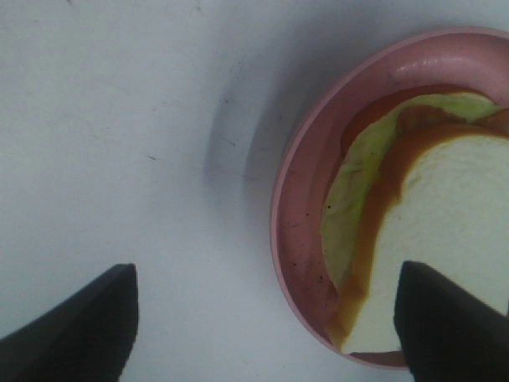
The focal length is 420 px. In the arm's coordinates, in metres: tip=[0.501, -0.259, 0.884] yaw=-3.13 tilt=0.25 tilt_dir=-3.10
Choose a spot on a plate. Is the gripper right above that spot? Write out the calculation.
Plate: at (488, 60)
Spot straight below the gripper: (208, 164)
Gap right in the picture ~ 0.159 m
Gap up in the picture ~ 0.055 m
Picture right, in the arm's axes = (cos(yaw), sin(yaw)) = (cos(-3.13), sin(-3.13)) = (-1.000, -0.012)
Picture up, in the arm's axes = (-sin(yaw), cos(yaw)) = (0.012, -1.000)
Move = gap right * picture right + gap up * picture up = 0.159 * (-1.000, -0.012) + 0.055 * (0.012, -1.000) = (-0.158, -0.057) m
New position = tip + move = (0.501, -0.259) + (-0.158, -0.057) = (0.343, -0.316) m
Length of the move = sqrt((-0.158)**2 + (-0.057)**2) = 0.168 m
Lined up (within 0.02 m)? 0.168 >= 0.02, so no
